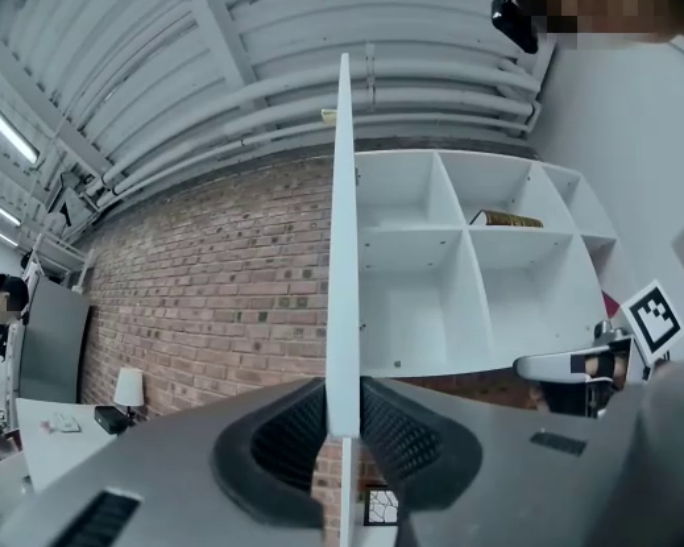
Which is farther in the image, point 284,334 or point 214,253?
point 214,253

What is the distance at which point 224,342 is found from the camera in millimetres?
713

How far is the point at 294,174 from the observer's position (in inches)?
41.62

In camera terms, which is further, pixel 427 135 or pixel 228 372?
pixel 427 135

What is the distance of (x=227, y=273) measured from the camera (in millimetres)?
844

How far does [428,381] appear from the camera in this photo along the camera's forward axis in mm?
566

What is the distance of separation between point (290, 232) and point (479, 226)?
73.0 cm

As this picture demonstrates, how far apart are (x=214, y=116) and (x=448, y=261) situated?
172.7 centimetres

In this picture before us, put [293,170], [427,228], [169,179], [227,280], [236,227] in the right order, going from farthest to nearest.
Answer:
[169,179], [293,170], [236,227], [227,280], [427,228]

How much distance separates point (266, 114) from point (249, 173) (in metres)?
0.377

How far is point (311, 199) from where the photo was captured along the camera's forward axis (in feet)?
3.118

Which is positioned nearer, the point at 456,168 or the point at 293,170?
the point at 456,168

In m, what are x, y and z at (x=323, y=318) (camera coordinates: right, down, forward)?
(-0.067, 0.163, 0.707)

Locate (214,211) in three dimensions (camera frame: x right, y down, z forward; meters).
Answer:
(-0.756, -0.376, 1.039)

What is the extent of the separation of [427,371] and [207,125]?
1897 millimetres

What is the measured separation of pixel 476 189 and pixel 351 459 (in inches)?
36.49

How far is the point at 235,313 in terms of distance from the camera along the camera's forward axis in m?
0.759

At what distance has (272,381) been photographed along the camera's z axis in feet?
2.079

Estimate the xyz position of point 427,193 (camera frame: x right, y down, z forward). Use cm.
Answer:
(31.6, -29.9, 68.2)

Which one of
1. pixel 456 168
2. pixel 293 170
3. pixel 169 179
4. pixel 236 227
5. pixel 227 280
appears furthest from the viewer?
pixel 169 179

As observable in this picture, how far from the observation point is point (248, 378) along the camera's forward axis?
645 millimetres

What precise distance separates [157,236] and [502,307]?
191.9 centimetres

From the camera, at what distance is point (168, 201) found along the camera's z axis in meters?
1.219
